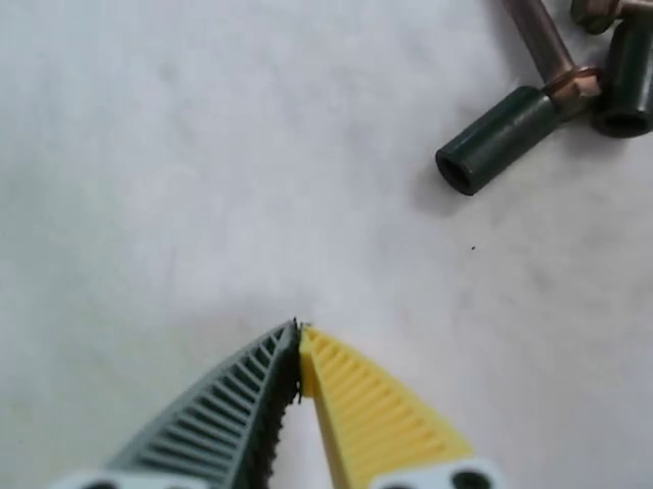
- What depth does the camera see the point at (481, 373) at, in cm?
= 14.2
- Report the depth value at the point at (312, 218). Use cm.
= 15.6
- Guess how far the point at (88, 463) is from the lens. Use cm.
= 14.5
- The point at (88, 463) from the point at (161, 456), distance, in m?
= 0.089
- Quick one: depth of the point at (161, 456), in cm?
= 7.7
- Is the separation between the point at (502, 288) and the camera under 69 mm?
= no
